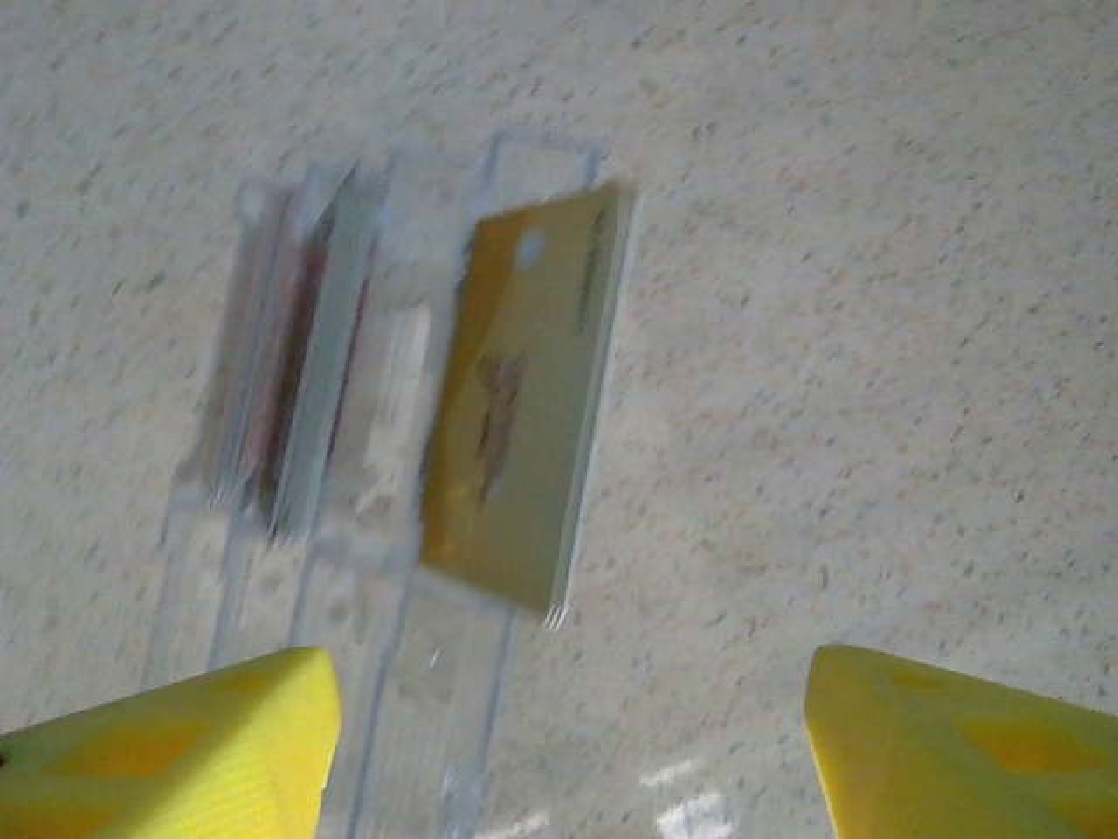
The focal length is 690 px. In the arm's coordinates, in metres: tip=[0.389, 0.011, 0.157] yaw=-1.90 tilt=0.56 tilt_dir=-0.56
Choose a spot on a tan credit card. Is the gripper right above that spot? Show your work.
Tan credit card: at (530, 353)
Spot straight below the gripper: (544, 628)
Gap right in the image ≈ -0.001 m
Gap up in the image ≈ 0.055 m
Image right, in the arm's axes = (cos(yaw), sin(yaw)) = (cos(-1.90), sin(-1.90)) = (-0.323, -0.946)
Image up, in the arm's axes = (-sin(yaw), cos(yaw)) = (0.946, -0.323)
Move = gap right × image right + gap up × image up = -0.001 × (-0.323, -0.946) + 0.055 × (0.946, -0.323) = (0.052, -0.017) m
Target = tip + move = (0.389, 0.011) + (0.052, -0.017) = (0.441, -0.006) m
Length of the move = √(0.052² + (-0.017)²) = 0.055 m
Lined up (within 0.02 m)? 0.055 ≥ 0.02, so no
